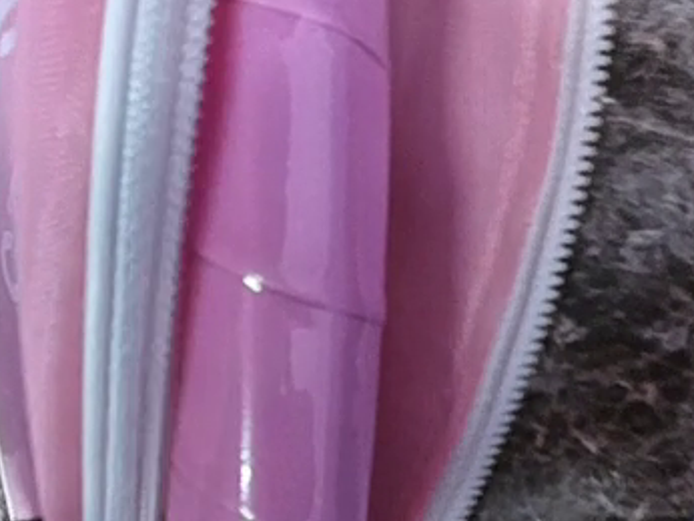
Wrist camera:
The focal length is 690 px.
- Report the depth value at point x=546, y=125.
- 7.5 centimeters
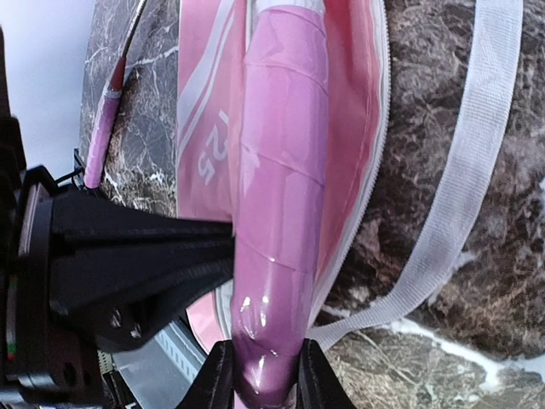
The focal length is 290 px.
- Report the depth value at point x=282, y=125.
- 7.5 centimeters
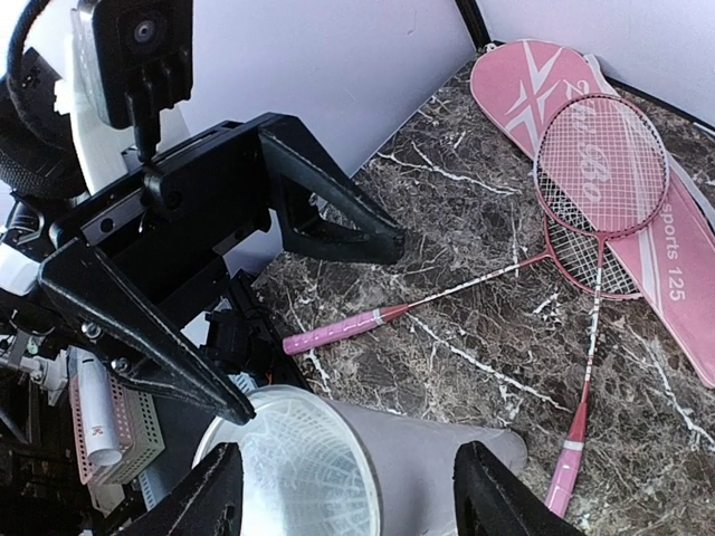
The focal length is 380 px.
- Report the depth value at point x=479, y=491.
- 7.5 centimeters
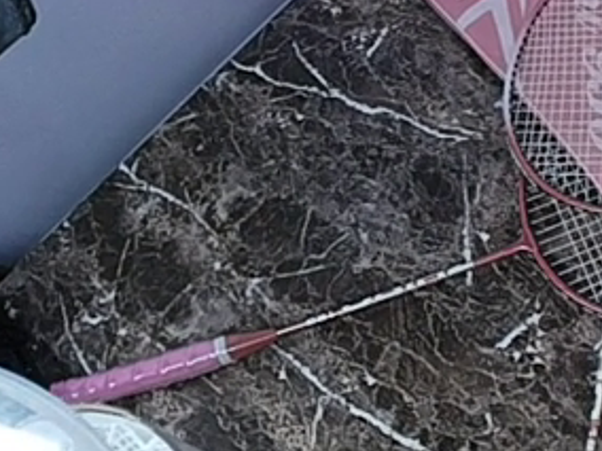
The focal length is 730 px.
- Report the depth value at point x=297, y=253.
- 60.9 centimeters
